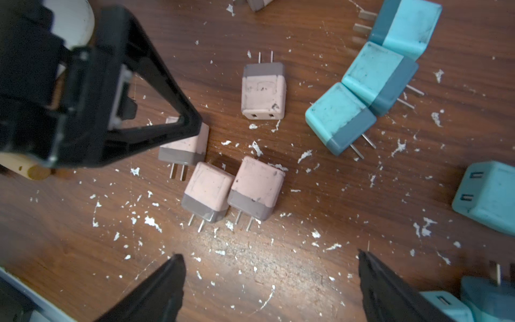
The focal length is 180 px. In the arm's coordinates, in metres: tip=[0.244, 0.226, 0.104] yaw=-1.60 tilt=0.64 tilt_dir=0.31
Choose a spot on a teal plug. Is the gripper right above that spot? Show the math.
Teal plug: pixel (338, 116)
Going straight down, the gripper lands at: (286, 229)
Gap right in the picture ≈ 0.049 m
Gap up in the picture ≈ 0.094 m
Picture right, in the arm's axes = (cos(yaw), sin(yaw)) = (cos(-1.60), sin(-1.60)) = (-0.029, -1.000)
Picture up, in the arm's axes = (-sin(yaw), cos(yaw)) = (1.000, -0.029)
Move = gap right × picture right + gap up × picture up = 0.049 × (-0.029, -1.000) + 0.094 × (1.000, -0.029) = (0.093, -0.052) m
Target = tip + move = (0.244, 0.226) + (0.093, -0.052) = (0.337, 0.174) m
Length of the move = √(0.093² + (-0.052)²) = 0.107 m
Lined up (within 0.02 m)? 0.107 ≥ 0.02, so no
